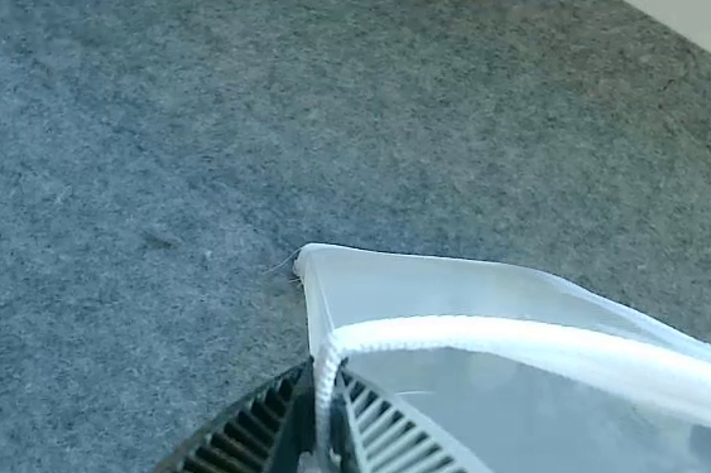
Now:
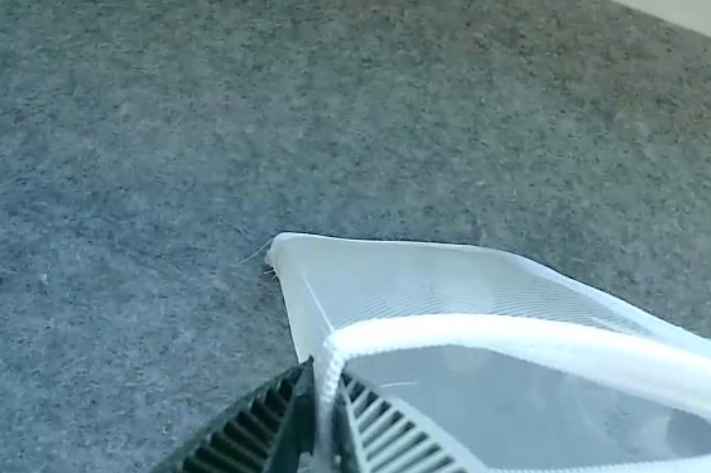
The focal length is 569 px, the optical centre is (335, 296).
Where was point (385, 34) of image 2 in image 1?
[576, 98]
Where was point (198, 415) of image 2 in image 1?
hidden
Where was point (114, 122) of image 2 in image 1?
[301, 125]
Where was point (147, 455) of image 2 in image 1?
hidden
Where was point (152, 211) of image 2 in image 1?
[317, 216]
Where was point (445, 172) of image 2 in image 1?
[607, 247]
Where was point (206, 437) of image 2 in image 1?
on the gripper
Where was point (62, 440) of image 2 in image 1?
[190, 410]
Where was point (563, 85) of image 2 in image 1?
out of view
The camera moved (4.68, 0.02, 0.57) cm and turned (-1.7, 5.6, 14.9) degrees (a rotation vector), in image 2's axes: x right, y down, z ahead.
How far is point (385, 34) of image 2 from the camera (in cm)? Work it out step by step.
Same point in image 1: (576, 98)
Lens distortion: small
Corrected for the turn = (576, 98) rotated by (1.7, -5.6, -14.9) degrees = (457, 38)
Shift in x = 457 − 385 = 72 px
Pixels from centre = 457 − 335 = 122 px
Depth = (focal length × move right − pixels from centre × move ahead) ÷ shift = (569 × 4.68 − 122 × 0.57) ÷ 72 = (2662.92 − 69.54) ÷ 72 = 2593.38 ÷ 72 = 36.0 cm
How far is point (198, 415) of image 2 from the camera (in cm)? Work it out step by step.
Same point in image 1: hidden, so can't triangulate
Depth ≈ 28.5 cm
